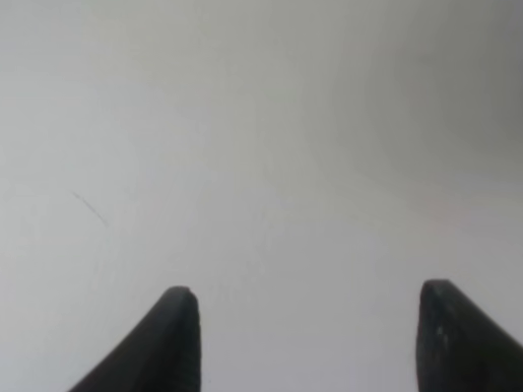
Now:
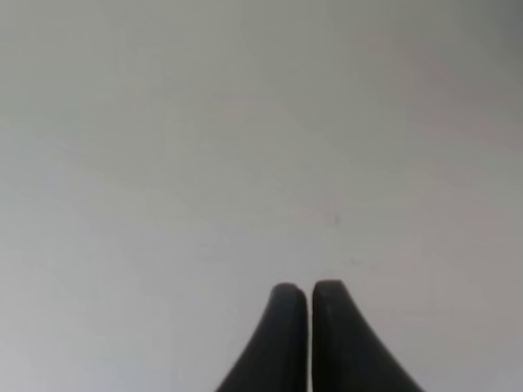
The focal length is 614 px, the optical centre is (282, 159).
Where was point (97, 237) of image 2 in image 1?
[307, 3]
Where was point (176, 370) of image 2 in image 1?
[354, 189]
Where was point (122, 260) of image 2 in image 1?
[329, 41]
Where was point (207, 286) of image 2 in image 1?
[423, 102]
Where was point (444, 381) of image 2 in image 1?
out of view
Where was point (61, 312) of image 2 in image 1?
[241, 85]
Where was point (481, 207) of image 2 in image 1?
out of view
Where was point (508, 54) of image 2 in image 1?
out of view
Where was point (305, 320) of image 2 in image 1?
on the gripper
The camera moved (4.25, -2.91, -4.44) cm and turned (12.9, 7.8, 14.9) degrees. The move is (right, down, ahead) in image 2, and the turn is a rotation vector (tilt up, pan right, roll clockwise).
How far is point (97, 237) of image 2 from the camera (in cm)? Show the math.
In image 1: (307, 3)
Lens distortion: small
Without the rotation = (307, 3) rotated by (-12.9, -7.8, -14.9) degrees = (202, 152)
Parallax in x = 202 - 97 = 105 px
Pixels from centre = 202 - 282 = -80 px
Depth = (focal length × move right - pixels from centre × move ahead) / parallax = (614 × 4.25 - (-80) × (-4.44)) / 105 = (2609.5 - 355.2) / 105 = 2254.3 / 105 = 21.5 cm
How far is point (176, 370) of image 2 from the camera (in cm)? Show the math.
In image 1: (354, 189)
Lens distortion: small
Without the rotation = (354, 189) rotated by (-12.9, -7.8, -14.9) degrees = (295, 320)
Parallax in x = 295 - 176 = 119 px
Pixels from centre = 295 - 282 = 13 px
Depth = (focal length × move right - pixels from centre × move ahead) / parallax = (614 × 4.25 - 13 × (-4.44)) / 119 = (2609.5 - (-57.72)) / 119 = 2667.22 / 119 = 22.4 cm
